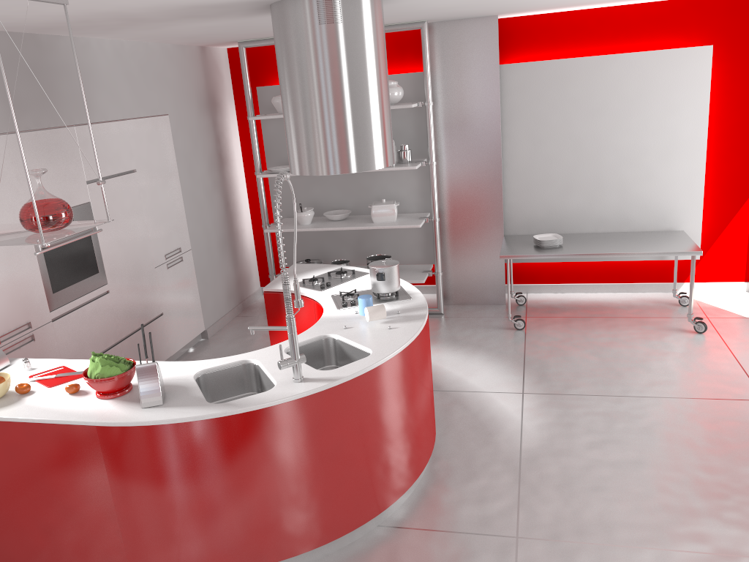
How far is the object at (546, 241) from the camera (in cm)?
558.1
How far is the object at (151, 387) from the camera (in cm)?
282.3
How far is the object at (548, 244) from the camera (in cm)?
558.7
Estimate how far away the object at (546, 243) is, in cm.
558.4
